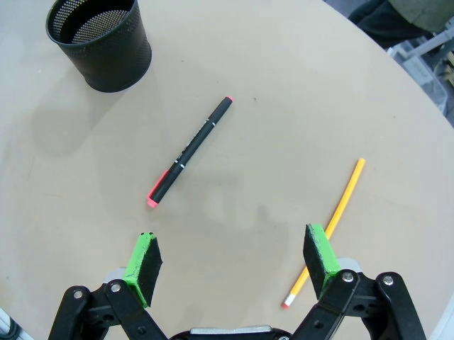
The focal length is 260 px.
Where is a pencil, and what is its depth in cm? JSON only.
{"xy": [340, 205], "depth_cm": 26.0}
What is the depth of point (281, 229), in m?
0.253
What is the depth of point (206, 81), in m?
0.256
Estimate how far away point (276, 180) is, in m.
0.257
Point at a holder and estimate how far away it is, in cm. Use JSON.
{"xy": [100, 42], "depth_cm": 15.8}
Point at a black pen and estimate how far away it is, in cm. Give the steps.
Position in the image: (190, 151)
Edge pixels: (148, 205), (228, 97)
Span in the image = √((228 - 148)² + (205 - 97)²) = 134 px
Physical span ≈ 13.0 cm
Depth = focal length · physical span / span in the image = 260 · 13.0 / 134 = 25.2 cm
